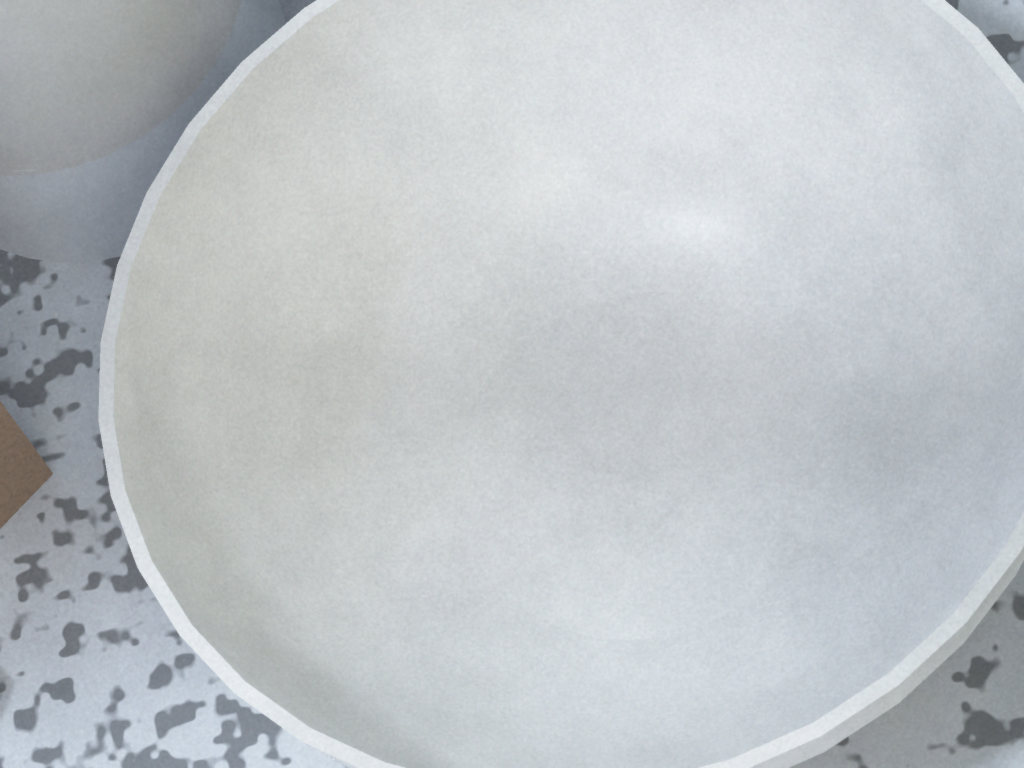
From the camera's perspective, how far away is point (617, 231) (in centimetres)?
85.8

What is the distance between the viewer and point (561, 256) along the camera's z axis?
2.818 feet

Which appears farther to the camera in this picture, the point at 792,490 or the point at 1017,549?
the point at 792,490

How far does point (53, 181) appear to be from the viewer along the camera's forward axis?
85.8 centimetres

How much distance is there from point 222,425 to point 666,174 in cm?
10.8

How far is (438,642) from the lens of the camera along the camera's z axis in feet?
2.701

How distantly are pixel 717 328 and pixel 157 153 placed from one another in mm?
124

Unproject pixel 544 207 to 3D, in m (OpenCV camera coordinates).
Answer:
(0.007, -0.037, 0.859)

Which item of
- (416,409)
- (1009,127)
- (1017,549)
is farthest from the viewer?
(416,409)

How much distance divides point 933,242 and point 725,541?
73 mm

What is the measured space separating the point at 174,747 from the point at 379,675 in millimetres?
52

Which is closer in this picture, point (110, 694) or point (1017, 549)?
point (1017, 549)

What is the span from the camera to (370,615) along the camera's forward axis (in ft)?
2.701

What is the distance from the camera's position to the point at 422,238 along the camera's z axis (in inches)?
33.71

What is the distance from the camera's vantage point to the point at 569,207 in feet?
2.817

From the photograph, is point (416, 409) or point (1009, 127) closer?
point (1009, 127)

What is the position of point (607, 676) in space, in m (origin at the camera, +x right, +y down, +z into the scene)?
(0.019, 0.058, 0.816)

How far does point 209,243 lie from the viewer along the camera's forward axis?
83.0cm

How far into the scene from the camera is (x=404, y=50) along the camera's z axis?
84.2cm

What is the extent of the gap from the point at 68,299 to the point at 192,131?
81 mm

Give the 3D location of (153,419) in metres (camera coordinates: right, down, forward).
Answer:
(-0.071, 0.007, 0.811)

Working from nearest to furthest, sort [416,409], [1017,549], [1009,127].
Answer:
[1017,549] < [1009,127] < [416,409]

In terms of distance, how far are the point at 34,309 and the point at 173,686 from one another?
0.097 meters
